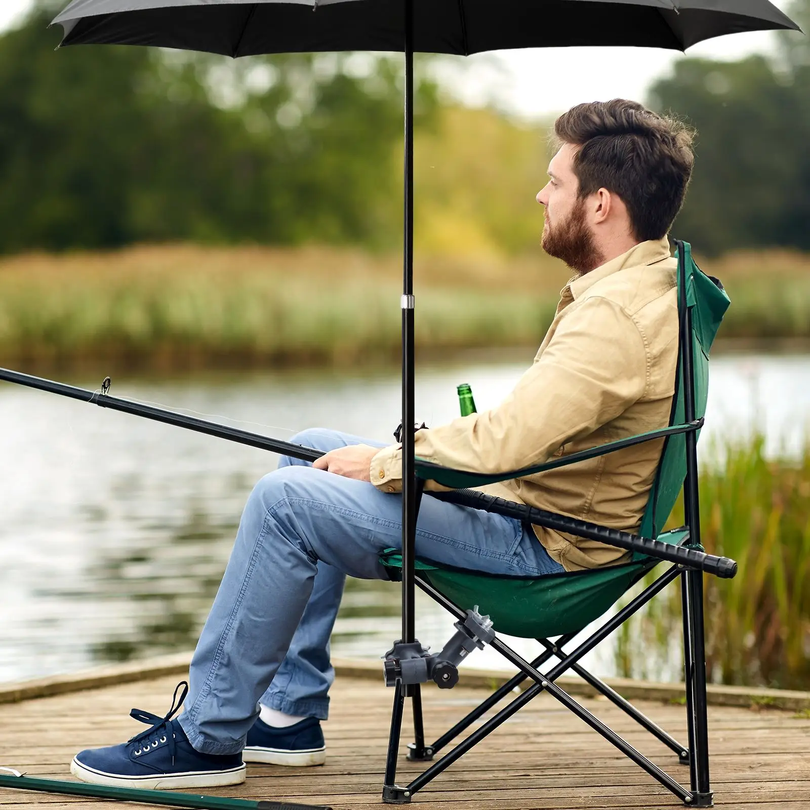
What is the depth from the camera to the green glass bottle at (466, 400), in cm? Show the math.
Edges: (464, 383), (468, 415)
Physical size across the view: about 5.6 cm
Size in pixels = sqrt((468 - 464)^2 + (415 - 383)^2) = 32 px
Focal length: about 2620 px
Distance from the camera = focal length * physical size / size in pixels = 2620 * 5.6 / 32 = 458.5 cm
